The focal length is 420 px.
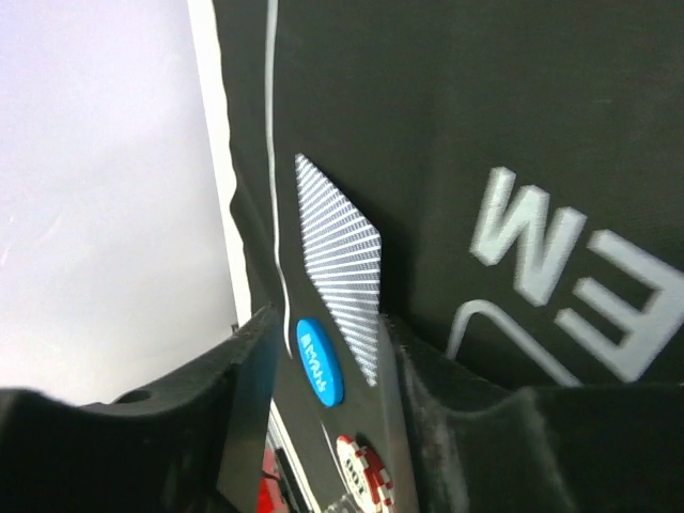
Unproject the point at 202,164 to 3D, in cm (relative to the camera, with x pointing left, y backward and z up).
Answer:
(15.3, -45.0, 10.2)

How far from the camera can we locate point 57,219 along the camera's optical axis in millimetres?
414

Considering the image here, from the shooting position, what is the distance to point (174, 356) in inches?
23.66

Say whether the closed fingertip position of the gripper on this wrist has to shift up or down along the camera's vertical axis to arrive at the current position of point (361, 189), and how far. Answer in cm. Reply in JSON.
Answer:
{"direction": "up", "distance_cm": 4.3}

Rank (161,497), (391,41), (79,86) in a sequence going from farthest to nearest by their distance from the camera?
(79,86) > (391,41) > (161,497)

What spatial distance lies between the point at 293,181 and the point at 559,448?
0.590 feet

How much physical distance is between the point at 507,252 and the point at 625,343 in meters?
0.03

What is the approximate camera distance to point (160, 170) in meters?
0.43

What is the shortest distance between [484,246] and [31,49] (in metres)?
0.40

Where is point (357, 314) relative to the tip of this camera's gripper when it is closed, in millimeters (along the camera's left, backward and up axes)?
(-11, -21, -3)

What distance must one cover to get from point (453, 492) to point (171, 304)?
54.5 cm

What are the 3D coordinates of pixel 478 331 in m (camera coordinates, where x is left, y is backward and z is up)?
(-0.033, -0.105, -0.018)

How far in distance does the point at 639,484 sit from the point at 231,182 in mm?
334

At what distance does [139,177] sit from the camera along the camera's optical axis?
1.406 ft

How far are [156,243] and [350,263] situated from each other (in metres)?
0.39

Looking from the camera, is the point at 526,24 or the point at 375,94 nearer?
the point at 526,24

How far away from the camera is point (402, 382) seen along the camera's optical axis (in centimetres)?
8.1

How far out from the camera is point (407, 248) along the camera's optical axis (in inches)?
4.90

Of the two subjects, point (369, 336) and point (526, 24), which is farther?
point (369, 336)

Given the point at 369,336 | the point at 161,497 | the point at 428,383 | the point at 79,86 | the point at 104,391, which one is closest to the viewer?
the point at 161,497

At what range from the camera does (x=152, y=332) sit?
556 millimetres

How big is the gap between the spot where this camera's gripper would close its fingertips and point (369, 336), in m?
0.03

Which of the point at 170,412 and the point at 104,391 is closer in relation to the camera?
the point at 170,412

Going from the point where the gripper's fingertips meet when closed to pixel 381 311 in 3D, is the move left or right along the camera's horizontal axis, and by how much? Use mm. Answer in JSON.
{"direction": "right", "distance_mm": 19}

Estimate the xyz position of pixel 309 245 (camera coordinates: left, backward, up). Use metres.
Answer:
(0.017, -0.202, 0.006)

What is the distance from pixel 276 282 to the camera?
28.0 cm

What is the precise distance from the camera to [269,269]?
289 millimetres
